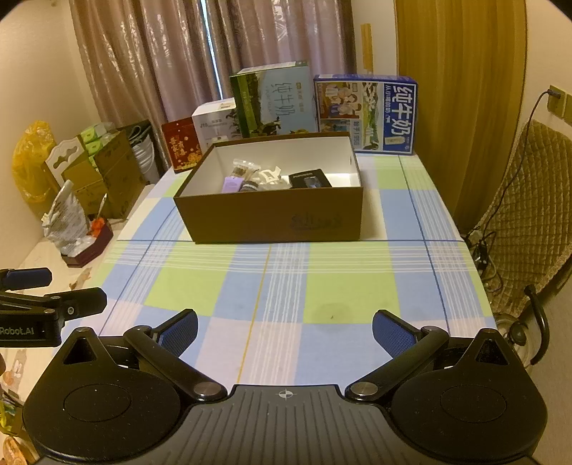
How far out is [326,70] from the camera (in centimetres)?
130.0

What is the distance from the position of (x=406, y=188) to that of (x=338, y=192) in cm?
27.0

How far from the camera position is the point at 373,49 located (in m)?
0.787

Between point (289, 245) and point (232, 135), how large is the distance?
392 mm

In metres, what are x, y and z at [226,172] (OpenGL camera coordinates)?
(-0.157, 0.200, -0.682)

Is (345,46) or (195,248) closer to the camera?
(195,248)

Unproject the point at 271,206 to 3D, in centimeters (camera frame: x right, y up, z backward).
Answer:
(-2.3, 6.9, -44.9)

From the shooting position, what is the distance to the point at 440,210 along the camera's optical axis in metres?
0.515

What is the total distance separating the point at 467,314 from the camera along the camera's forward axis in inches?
13.38

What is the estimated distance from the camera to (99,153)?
3.322 feet

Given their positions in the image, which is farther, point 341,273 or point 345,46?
point 345,46

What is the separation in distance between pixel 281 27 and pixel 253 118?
37.24 inches

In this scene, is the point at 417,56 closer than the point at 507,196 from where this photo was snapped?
Yes

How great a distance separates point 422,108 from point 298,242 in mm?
601

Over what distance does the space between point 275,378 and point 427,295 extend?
0.867 ft

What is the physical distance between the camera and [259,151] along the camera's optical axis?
62.8 cm

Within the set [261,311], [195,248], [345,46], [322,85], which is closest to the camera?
[261,311]

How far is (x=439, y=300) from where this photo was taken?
370 mm

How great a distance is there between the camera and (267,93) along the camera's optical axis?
0.598 metres

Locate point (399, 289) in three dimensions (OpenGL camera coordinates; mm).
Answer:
(183, -68, -398)

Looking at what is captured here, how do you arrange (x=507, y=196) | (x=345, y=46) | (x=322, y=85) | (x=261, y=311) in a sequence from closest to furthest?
(x=261, y=311), (x=322, y=85), (x=507, y=196), (x=345, y=46)

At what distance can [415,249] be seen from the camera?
0.452m

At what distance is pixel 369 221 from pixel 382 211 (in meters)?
0.045
